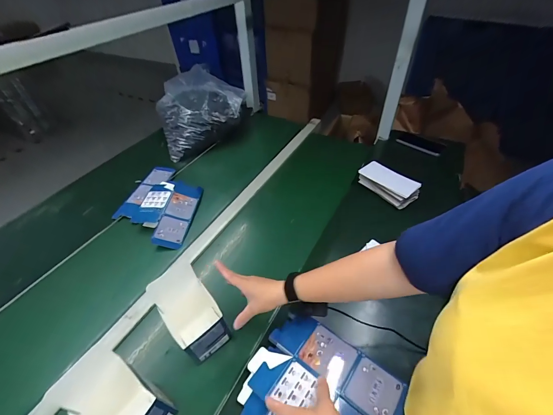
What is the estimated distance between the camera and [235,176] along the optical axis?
108.1cm

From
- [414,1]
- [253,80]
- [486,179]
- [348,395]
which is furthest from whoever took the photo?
[486,179]

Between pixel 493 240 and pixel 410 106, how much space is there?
3.789ft

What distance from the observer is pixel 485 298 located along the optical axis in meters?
0.218

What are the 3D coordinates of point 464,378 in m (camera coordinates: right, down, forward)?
(0.147, 0.134, 0.215)

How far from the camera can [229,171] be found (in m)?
1.068

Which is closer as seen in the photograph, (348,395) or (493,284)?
(493,284)

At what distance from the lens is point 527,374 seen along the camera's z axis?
7.09 inches

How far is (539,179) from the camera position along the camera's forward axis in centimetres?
22.6

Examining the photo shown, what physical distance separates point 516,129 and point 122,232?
1.894 metres

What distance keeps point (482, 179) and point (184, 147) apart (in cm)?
128.3

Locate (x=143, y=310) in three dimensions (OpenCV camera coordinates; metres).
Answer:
(-0.286, 0.223, 0.595)

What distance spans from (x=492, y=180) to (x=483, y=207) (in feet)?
4.128

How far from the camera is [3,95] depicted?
1983 millimetres

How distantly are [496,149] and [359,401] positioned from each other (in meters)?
1.378

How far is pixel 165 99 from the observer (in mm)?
1000

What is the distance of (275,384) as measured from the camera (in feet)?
1.482

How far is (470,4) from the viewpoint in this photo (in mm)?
944

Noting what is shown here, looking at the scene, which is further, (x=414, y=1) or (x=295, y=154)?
(x=295, y=154)

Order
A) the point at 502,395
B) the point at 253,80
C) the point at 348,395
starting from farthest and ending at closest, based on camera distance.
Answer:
the point at 253,80 → the point at 348,395 → the point at 502,395

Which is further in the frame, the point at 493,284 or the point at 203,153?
the point at 203,153

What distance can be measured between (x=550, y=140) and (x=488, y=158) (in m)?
0.556

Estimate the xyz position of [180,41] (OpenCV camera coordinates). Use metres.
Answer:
(-0.750, -1.299, 2.158)
